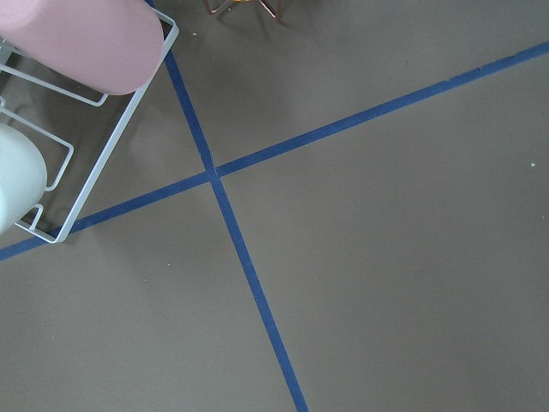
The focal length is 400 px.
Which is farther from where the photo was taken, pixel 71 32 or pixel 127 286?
pixel 127 286

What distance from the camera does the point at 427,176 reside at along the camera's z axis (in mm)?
371

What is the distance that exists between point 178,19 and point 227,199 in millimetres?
174

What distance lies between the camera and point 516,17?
370 mm

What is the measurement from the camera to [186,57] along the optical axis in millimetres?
371

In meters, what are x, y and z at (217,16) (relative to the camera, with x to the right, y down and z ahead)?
(-0.053, -0.178, 0.371)

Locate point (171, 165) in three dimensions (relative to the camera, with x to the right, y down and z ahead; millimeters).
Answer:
(-97, -40, 372)

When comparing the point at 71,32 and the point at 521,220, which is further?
the point at 521,220

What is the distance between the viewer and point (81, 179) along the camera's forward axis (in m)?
0.371

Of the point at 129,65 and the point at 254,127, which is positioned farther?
the point at 254,127

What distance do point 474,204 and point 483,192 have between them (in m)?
0.014

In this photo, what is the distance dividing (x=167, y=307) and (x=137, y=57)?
0.717 ft

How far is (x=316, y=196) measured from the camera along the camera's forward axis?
14.63 inches

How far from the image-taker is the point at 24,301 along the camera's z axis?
1.222ft

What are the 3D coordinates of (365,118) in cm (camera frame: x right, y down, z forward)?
(8.4, -8.3, 37.1)

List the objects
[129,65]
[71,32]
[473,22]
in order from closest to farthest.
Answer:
[71,32] → [129,65] → [473,22]

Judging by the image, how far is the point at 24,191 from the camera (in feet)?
0.874

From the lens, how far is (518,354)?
37.2 cm

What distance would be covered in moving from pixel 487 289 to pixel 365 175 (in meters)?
0.156

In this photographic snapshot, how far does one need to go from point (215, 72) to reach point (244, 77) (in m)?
0.027

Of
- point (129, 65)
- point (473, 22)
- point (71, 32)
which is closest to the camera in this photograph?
point (71, 32)

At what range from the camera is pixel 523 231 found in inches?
14.61

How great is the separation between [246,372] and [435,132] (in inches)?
11.17
